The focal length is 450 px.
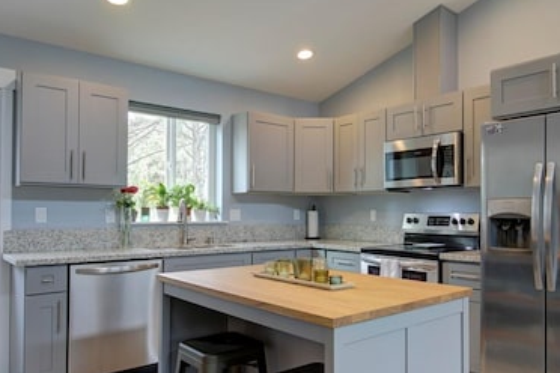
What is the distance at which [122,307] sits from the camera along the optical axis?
3.34 meters

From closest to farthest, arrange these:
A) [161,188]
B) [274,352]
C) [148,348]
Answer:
[274,352], [148,348], [161,188]

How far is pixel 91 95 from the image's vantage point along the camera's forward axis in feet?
11.9

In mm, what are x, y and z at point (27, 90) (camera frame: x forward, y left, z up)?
(3400, 1736, 661)

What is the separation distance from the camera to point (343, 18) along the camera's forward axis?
385 cm

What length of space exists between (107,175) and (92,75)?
887mm

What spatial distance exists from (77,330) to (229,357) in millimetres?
1664

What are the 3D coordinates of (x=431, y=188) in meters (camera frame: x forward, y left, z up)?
(3.96, -1.37, -0.02)

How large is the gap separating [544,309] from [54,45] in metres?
3.94

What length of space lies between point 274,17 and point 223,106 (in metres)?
1.23

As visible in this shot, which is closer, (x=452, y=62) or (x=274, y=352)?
(x=274, y=352)

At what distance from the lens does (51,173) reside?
3.45 meters

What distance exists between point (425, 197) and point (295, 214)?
5.11 ft

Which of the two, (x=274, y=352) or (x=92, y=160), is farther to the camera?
(x=92, y=160)

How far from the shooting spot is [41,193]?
3.67m

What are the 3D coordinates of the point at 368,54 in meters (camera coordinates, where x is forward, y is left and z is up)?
(4.50, -0.89, 1.31)

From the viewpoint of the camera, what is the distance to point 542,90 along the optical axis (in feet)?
8.42

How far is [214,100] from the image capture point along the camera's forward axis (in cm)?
462

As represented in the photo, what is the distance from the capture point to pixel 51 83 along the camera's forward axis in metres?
3.49

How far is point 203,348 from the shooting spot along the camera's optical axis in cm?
207

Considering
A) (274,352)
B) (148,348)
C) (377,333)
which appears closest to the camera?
(377,333)

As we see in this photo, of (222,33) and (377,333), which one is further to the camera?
(222,33)

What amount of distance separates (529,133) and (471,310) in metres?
1.27
